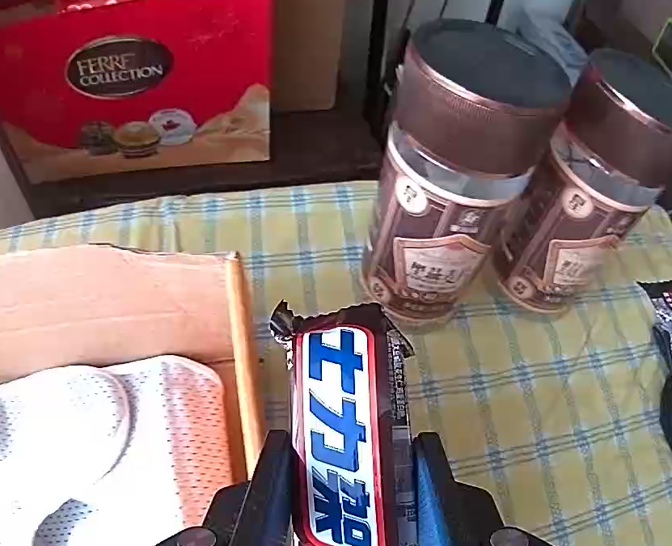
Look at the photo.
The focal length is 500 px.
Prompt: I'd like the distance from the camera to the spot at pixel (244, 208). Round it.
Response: About 13 inches.

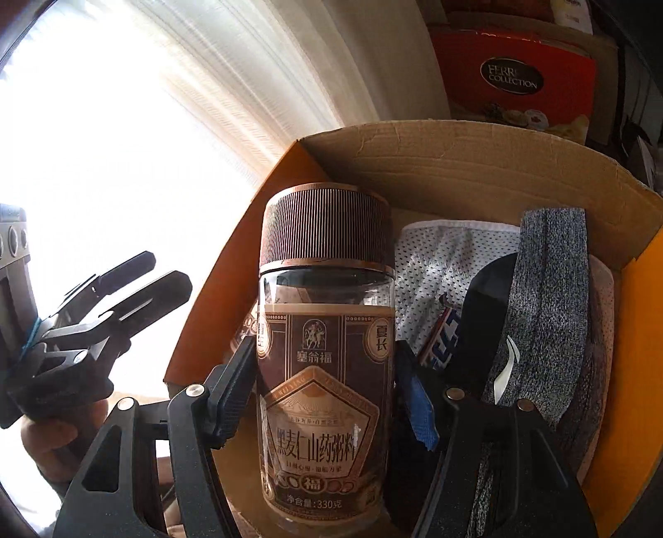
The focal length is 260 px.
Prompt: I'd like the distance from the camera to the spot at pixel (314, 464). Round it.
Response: About 3 inches.

